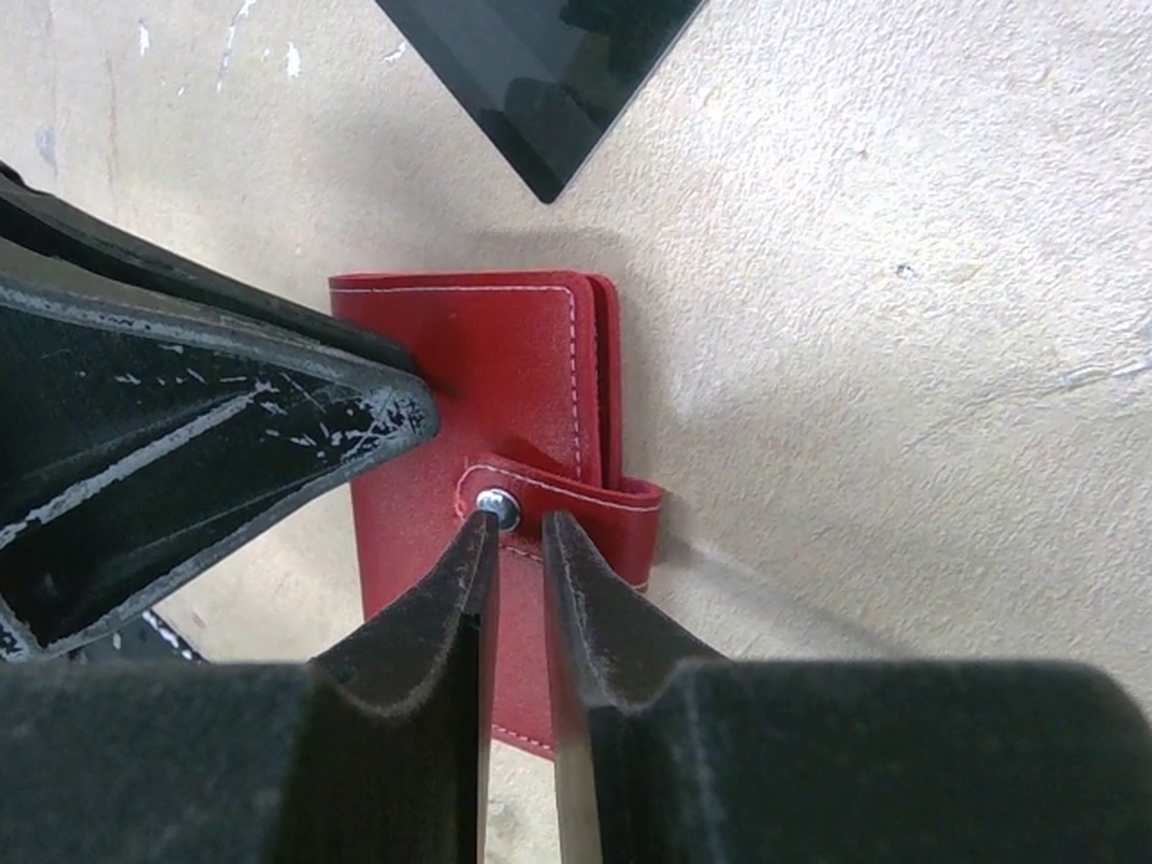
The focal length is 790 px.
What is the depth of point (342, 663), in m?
0.078
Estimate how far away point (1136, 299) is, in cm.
10.3
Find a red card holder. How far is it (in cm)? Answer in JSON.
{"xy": [510, 333], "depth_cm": 14.9}
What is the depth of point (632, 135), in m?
0.141
